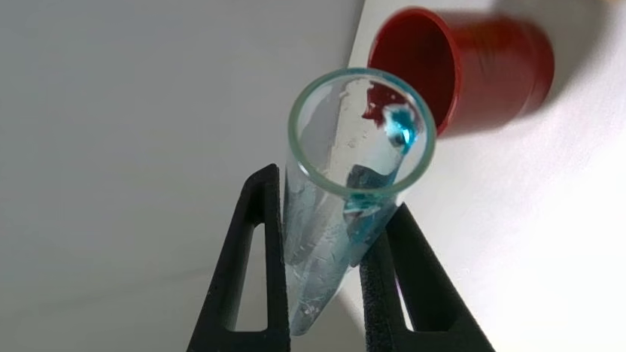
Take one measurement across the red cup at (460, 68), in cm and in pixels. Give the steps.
Real span ≈ 7.2 cm
Opposite edges: (455, 136), (465, 13)
Span in the image = √((465 − 455)² + (136 − 13)²) = 123 px
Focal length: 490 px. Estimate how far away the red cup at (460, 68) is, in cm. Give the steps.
Depth = focal length × real span / span in the image = 490 × 7.2 / 123 = 28.7 cm
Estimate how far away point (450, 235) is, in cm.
40.8
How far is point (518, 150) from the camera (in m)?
0.334
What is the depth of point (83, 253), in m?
0.513
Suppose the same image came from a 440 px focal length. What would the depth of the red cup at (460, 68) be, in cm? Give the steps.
Depth = focal length × real span / span in the image = 440 × 7.2 / 123 = 25.8 cm
